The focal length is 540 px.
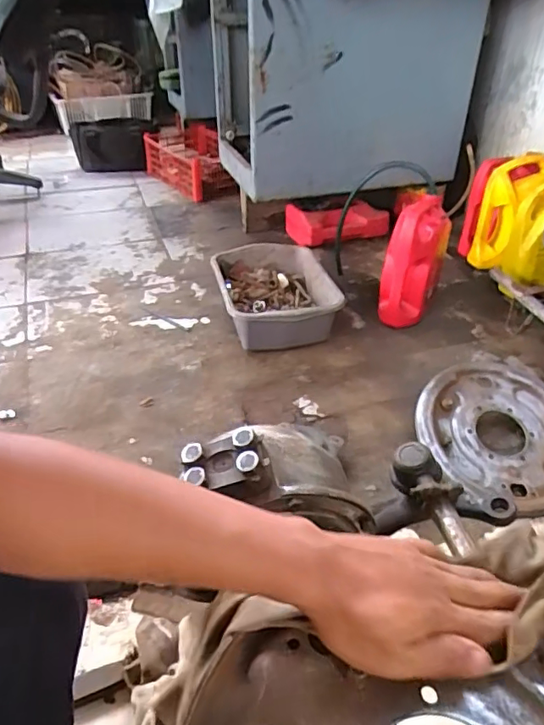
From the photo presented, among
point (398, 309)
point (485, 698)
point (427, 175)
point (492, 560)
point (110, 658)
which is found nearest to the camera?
point (485, 698)

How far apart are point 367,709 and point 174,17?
1.761 meters

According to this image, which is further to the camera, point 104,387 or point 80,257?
point 80,257

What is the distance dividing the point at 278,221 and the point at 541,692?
1.430 meters

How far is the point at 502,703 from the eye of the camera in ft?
1.111

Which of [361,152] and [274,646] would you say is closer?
[274,646]

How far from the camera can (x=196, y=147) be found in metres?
1.985

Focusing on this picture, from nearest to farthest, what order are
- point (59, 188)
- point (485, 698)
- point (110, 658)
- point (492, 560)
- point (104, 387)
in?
point (485, 698) → point (492, 560) → point (110, 658) → point (104, 387) → point (59, 188)

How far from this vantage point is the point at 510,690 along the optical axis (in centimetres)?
34.3

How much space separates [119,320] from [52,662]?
0.982 metres

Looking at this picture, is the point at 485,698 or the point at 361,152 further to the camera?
the point at 361,152

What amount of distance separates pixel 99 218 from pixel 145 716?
1.395m

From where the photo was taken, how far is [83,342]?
121.3cm

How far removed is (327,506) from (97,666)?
44.3 centimetres

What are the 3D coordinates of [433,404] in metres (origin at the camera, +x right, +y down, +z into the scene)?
(0.292, 0.076, 0.987)

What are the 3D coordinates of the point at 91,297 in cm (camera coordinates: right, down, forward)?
(-44.1, -15.9, 133.5)

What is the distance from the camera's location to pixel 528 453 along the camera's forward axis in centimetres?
95.1

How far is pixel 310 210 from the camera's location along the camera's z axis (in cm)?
150.4

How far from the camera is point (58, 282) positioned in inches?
54.39

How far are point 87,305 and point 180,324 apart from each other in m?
0.238

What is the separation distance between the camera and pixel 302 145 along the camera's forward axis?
132.6cm

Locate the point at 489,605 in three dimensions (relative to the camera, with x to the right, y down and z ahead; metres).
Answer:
(0.145, 0.162, 0.364)

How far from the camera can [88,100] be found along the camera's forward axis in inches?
78.70
